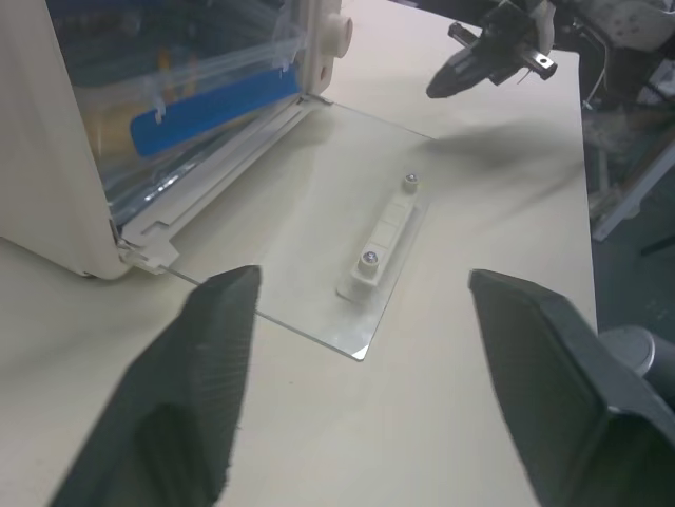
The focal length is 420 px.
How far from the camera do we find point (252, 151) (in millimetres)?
306

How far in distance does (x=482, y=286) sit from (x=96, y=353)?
206 millimetres

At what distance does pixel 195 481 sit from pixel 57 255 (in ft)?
0.729

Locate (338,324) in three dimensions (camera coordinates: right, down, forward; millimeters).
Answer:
(0, 42, 249)

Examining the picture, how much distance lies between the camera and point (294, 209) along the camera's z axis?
308 millimetres

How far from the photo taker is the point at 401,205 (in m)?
0.325

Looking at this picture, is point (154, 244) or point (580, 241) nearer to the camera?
point (154, 244)

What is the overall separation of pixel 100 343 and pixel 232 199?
0.132m

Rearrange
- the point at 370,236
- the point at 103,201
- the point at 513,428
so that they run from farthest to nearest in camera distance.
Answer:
the point at 370,236 → the point at 103,201 → the point at 513,428

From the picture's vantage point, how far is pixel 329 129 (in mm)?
380

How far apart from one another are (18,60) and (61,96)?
1.8cm

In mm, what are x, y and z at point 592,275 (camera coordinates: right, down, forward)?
(191, 15, 309)

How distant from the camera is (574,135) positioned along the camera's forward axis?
42.7 cm

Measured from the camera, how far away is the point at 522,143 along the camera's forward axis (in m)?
0.409

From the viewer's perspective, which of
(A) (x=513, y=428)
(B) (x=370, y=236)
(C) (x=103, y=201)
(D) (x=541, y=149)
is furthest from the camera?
(D) (x=541, y=149)

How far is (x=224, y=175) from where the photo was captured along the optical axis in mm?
280

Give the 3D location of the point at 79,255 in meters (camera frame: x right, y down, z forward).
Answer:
(-0.142, 0.000, 0.227)

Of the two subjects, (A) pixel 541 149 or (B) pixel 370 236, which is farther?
(A) pixel 541 149

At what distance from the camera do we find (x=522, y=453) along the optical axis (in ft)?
0.248

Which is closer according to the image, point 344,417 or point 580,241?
point 344,417

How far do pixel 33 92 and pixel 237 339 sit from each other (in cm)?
14.6

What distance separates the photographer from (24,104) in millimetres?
164
